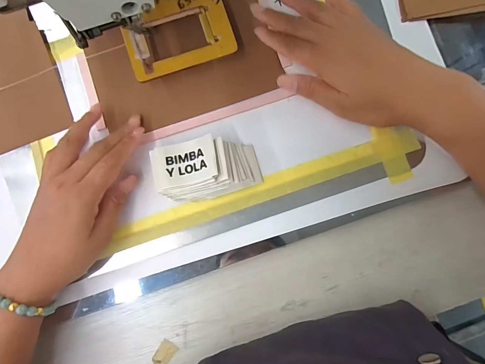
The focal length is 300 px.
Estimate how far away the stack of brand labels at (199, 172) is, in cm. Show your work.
Edges: (153, 179), (256, 155)
True size ≈ 10.0 cm
Size in pixels = √((256 - 153)² + (179 - 155)²) = 106 px
Distance = focal length · true size / size in pixels = 300 · 10.0 / 106 = 28.3 cm
